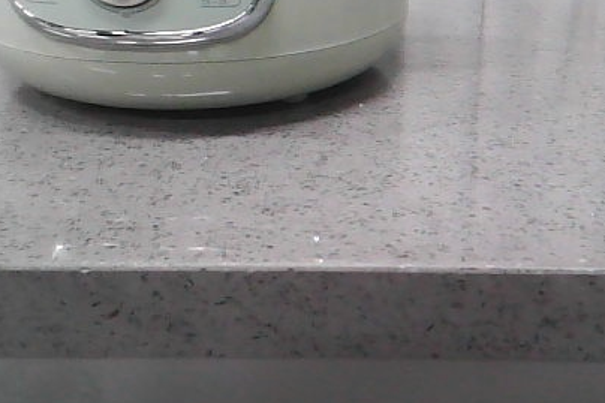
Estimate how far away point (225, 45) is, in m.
0.332
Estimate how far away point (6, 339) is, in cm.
26.4
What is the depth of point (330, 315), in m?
0.259
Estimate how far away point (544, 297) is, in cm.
25.5
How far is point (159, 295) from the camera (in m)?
0.255
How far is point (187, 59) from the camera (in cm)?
33.0
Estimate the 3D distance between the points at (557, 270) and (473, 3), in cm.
64.6
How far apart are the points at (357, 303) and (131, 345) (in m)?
0.083
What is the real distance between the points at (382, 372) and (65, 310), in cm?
12.3
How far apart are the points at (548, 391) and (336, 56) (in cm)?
18.0
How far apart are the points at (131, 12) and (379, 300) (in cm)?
16.2
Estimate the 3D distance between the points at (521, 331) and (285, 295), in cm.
8.4
